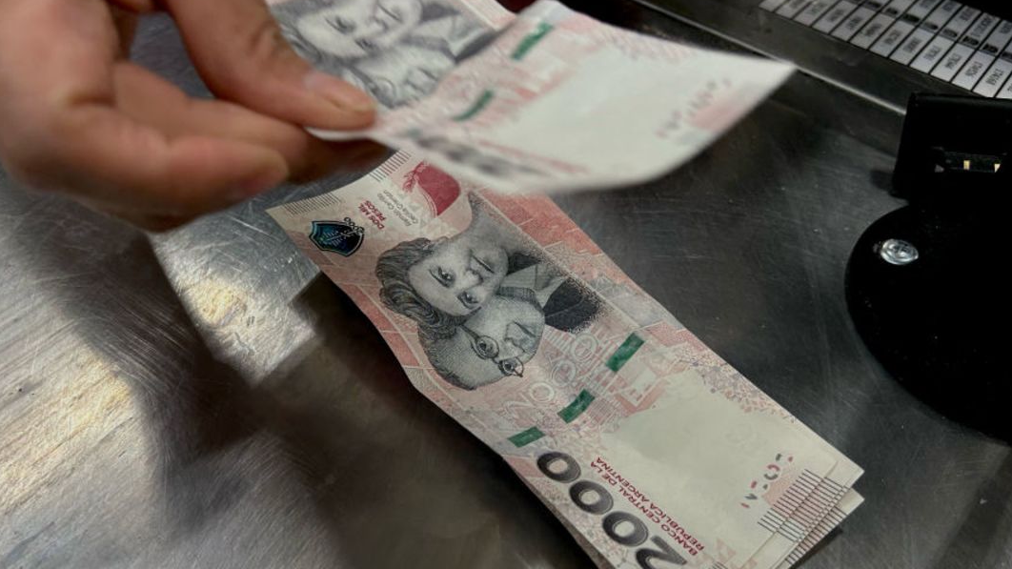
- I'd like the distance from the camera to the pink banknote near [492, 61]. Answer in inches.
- 9.5 in
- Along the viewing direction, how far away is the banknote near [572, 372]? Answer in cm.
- 25.4 cm
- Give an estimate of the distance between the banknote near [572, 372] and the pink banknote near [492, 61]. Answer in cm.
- 7.4 cm
